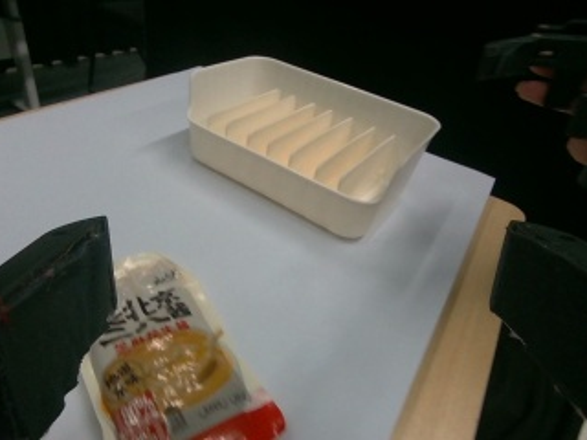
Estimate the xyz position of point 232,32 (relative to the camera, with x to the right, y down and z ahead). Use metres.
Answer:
(-0.190, -0.579, 1.212)

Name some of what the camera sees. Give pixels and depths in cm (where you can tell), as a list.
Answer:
- tray (309, 138)
- sachet (173, 367): 22.4 cm

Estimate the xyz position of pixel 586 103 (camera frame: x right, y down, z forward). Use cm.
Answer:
(15.0, -6.0, 21.5)

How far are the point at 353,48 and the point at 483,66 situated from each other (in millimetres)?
754

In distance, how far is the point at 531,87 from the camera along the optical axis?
0.320 meters

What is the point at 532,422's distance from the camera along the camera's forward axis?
26.9cm

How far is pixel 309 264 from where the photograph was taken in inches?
13.48

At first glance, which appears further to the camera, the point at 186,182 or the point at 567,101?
the point at 186,182

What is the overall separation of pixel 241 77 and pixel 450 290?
0.320m

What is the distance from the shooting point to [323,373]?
263 mm

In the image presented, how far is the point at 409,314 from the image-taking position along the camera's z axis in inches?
12.56

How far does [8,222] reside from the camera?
1.028 feet

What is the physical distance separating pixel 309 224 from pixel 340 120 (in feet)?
0.457

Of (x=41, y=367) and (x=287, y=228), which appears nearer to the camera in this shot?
(x=41, y=367)

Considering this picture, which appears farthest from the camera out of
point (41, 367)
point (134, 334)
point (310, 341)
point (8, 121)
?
point (8, 121)

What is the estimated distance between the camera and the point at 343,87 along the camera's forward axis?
17.46 inches

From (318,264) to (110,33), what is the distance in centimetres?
253.6

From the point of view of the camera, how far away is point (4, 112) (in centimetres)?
165.0
